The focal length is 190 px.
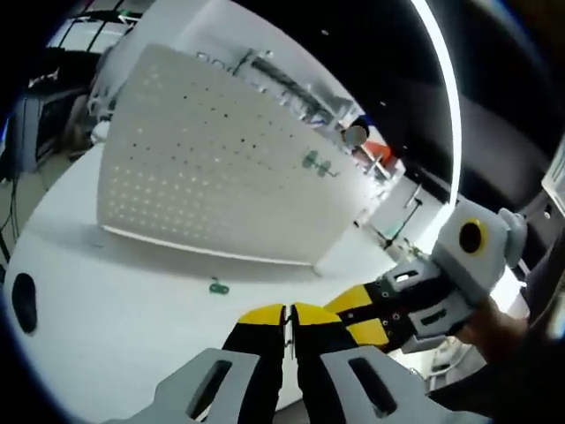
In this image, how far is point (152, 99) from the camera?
0.19 meters

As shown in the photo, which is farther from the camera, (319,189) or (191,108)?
(319,189)

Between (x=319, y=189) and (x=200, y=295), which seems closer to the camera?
(x=200, y=295)

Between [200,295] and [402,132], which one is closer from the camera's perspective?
[200,295]

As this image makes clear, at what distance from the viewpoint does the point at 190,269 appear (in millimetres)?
359

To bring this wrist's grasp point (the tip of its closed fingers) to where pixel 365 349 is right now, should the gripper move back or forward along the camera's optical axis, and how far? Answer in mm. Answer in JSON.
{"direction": "back", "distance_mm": 72}

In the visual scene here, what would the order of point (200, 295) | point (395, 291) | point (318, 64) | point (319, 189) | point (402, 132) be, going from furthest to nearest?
point (402, 132)
point (318, 64)
point (319, 189)
point (200, 295)
point (395, 291)

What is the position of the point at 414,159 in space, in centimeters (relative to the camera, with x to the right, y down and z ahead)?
(317.0, -138.3, 366.5)

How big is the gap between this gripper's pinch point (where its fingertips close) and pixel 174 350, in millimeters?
245

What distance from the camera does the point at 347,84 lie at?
2.56 m

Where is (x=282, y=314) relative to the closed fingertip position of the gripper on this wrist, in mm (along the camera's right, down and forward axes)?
(1, 1, -35)

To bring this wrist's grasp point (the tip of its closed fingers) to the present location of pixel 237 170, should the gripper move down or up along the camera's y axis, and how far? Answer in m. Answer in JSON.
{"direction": "up", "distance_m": 0.137}

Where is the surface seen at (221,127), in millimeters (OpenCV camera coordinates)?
(-108, -148, 279)

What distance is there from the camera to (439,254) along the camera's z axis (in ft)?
0.40

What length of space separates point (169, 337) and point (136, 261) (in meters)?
0.17

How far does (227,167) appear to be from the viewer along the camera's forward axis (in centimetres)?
33.0

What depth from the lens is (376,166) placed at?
3.75 meters

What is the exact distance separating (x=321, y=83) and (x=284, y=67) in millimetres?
722

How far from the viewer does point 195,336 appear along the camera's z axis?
244 mm

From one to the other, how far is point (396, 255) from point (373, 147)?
252.0cm

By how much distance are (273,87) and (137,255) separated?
110.94 inches

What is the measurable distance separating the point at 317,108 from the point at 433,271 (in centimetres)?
318.8

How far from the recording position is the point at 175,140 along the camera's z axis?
0.833 feet

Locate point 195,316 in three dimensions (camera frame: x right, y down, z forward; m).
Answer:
(-0.163, 0.183, 0.277)

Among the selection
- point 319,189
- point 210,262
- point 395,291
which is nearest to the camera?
point 395,291

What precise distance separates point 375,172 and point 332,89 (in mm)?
2215

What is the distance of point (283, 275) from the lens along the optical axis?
0.55 m
